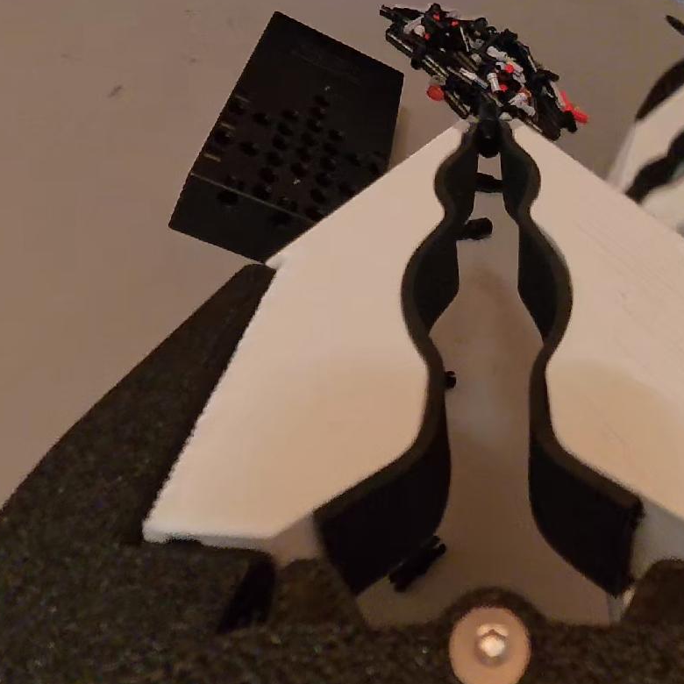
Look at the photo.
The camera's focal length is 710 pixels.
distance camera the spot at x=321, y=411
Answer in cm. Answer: Around 8.0 centimeters.
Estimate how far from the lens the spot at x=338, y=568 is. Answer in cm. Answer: The depth is 7.5 centimeters.
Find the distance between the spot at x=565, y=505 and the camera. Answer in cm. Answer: Maybe 7.4 centimeters.
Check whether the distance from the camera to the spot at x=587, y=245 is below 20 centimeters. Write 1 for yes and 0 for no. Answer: 1
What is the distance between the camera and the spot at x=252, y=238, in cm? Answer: It's roughly 22.1 centimeters from the lens.
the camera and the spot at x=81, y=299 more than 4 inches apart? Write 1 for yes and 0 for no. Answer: 1
